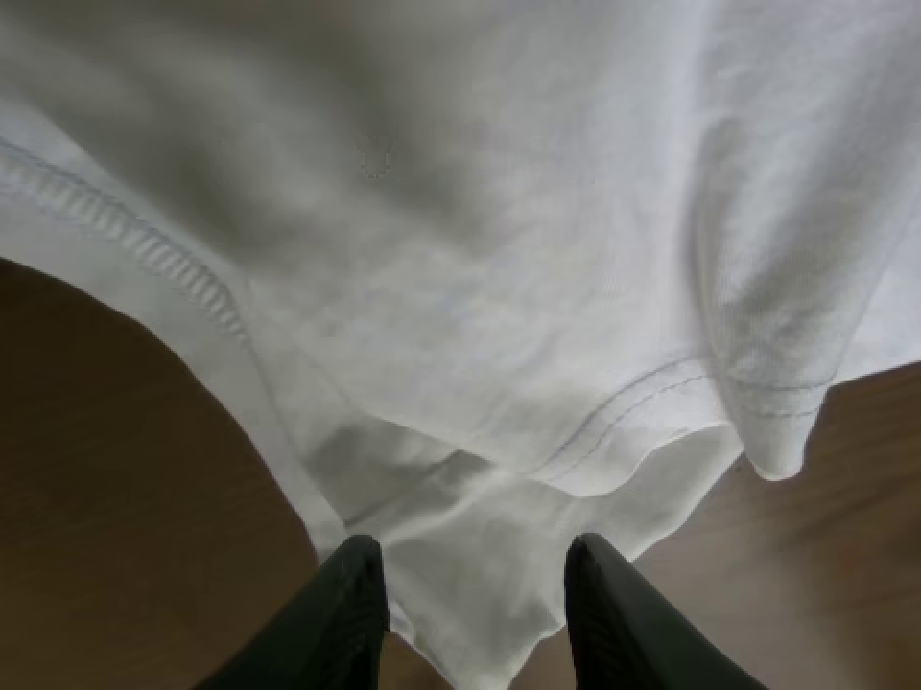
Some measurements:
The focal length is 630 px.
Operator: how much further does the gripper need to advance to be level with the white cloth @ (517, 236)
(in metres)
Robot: Approx. 0.053 m.
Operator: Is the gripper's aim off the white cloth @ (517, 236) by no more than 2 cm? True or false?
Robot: false
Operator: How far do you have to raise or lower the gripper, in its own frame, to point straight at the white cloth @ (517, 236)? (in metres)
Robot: Up by 0.036 m.
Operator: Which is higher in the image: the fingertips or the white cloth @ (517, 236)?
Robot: The white cloth @ (517, 236).
